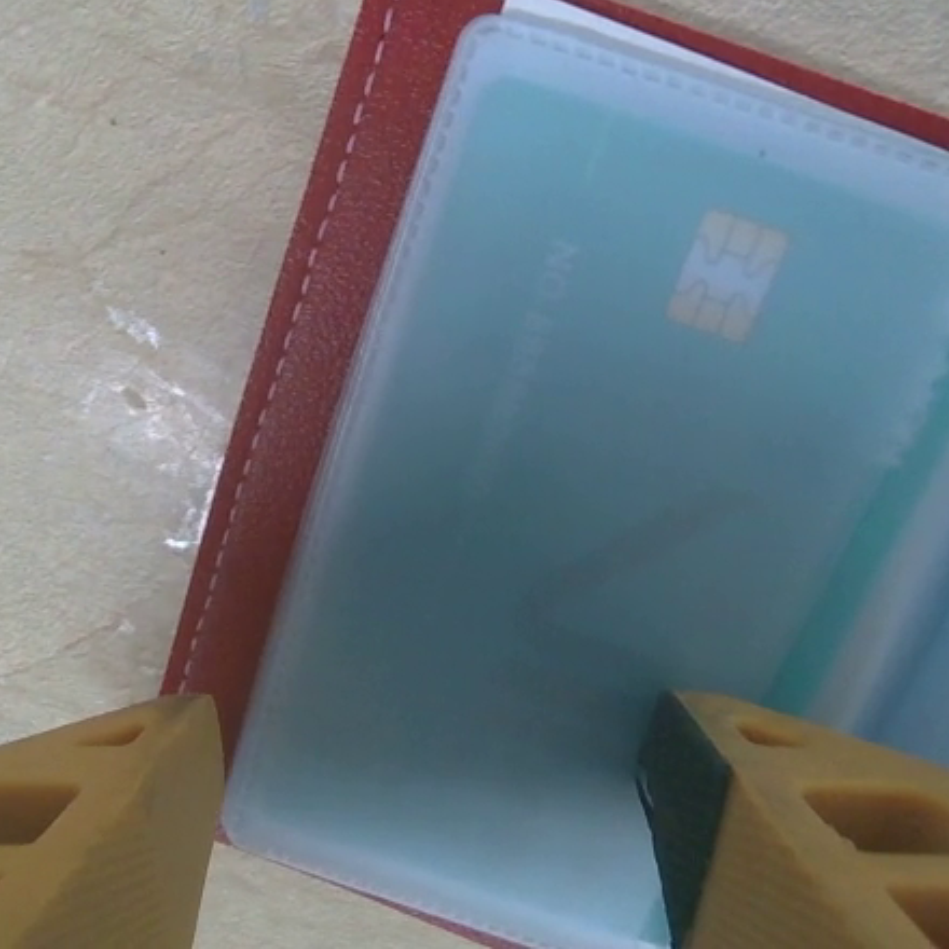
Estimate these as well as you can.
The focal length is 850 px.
Question: In a 1x2 grid whose cells are indexed by increasing x, which cell contains the red card holder at (315,324), column 0 or column 1?
Answer: column 0

Question: If the gripper is at the image centre, which way, left or right, must it move in the image to get away from the teal credit card at (678,454)?
Answer: left

